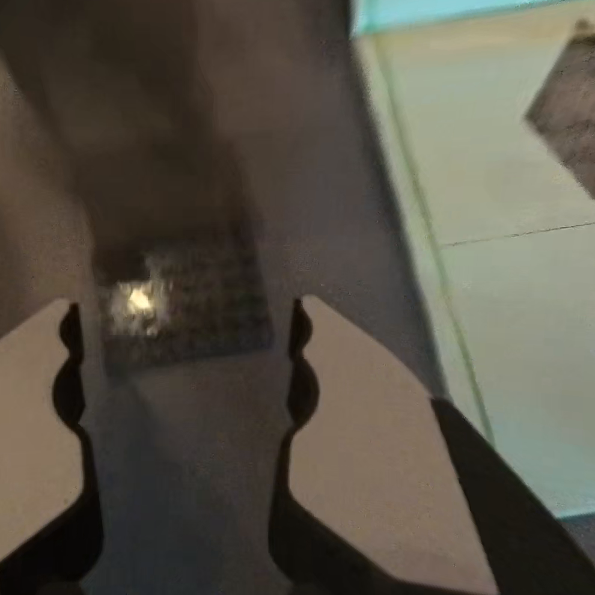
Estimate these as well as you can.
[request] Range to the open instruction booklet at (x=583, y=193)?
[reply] approximately 0.219 m
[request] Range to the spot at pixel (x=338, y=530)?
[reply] approximately 0.068 m
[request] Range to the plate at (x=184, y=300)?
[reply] approximately 0.181 m
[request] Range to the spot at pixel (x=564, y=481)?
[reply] approximately 0.184 m
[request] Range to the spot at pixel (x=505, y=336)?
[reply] approximately 0.196 m
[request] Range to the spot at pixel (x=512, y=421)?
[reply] approximately 0.187 m
